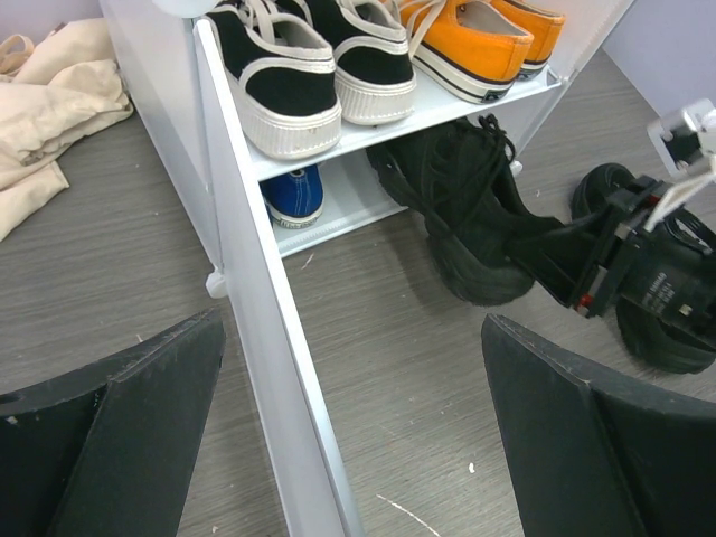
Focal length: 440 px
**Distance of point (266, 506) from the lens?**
It's roughly 37.2 centimeters from the lens.

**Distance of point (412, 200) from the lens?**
It's roughly 43.2 centimeters from the lens.

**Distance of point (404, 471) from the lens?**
It's roughly 40.5 centimeters from the lens.

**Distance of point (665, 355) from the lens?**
It's roughly 48.5 centimeters from the lens.

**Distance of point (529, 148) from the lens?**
It's roughly 64.2 centimeters from the lens.

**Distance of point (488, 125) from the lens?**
It's roughly 40.0 centimeters from the lens.

